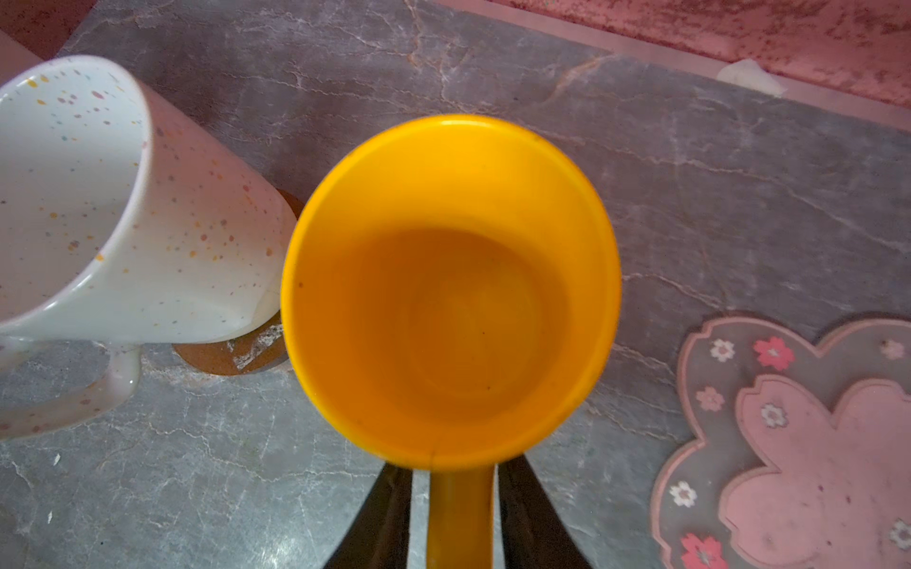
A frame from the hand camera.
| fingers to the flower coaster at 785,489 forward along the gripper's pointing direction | 25 millimeters |
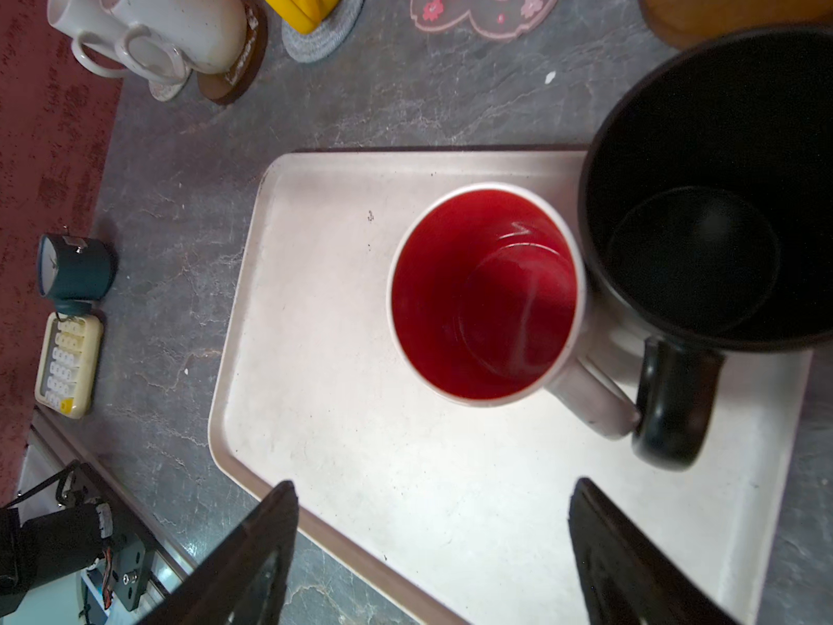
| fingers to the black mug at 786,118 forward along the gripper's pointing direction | 62 millimeters |
